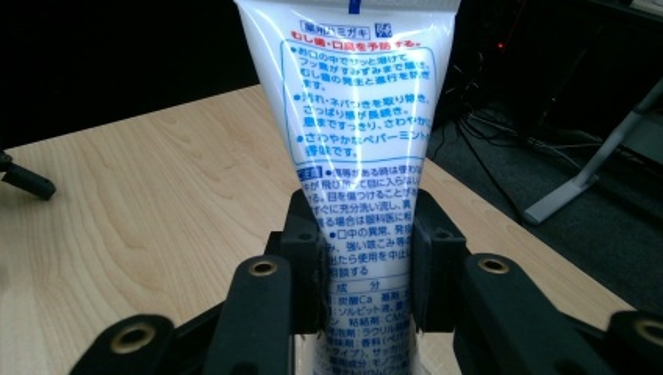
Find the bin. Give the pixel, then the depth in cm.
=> Bin not found.
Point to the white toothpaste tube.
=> (355, 147)
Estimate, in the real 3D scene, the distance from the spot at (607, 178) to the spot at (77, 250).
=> 190.9 centimetres.
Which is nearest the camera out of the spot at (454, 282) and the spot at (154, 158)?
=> The spot at (454, 282).
